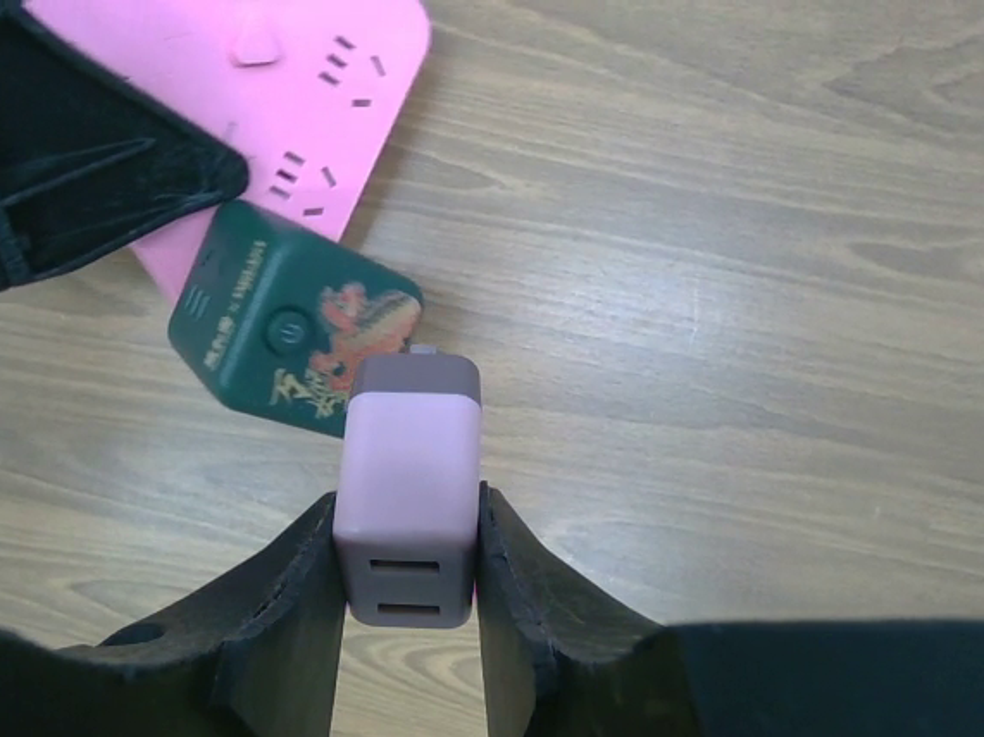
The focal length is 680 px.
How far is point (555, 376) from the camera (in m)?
0.284
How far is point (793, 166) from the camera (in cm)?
26.8
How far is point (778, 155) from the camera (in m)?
0.268
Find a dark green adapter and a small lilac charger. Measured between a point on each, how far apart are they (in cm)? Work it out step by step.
Dark green adapter: pixel (292, 329), depth ≈ 20.5 cm
Small lilac charger: pixel (411, 465), depth ≈ 12.4 cm
Gap in the image plane ≈ 5.2 cm
Depth gap = 20.5 - 12.4 = 8.1 cm
Total distance = sqrt(gap in the image plane^2 + depth gap^2) = sqrt(5.2^2 + 8.1^2) = 9.6 cm
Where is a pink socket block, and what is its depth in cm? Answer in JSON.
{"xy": [278, 68], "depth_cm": 22.4}
